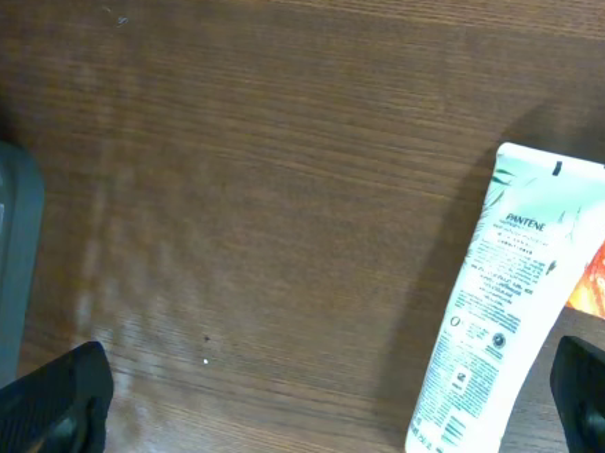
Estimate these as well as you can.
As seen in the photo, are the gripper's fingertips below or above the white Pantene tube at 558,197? below
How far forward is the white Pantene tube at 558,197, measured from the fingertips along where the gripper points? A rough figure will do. 0.14 m
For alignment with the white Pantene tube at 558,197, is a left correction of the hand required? no
